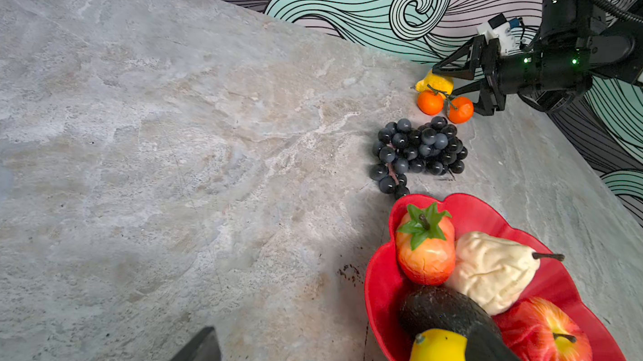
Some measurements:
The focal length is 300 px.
Input: Would a person facing the camera need to reach to their left to get the dark avocado?
Output: yes
Input: Suppose the small red fruit at 546,339 stays put and the dark avocado is blown away from it. Would the dark avocado drift to the right in the photo?
Output: no
Input: Once the photo is flipped left to right, which side of the frame holds the small red fruit at 546,339, right or left?
Output: left
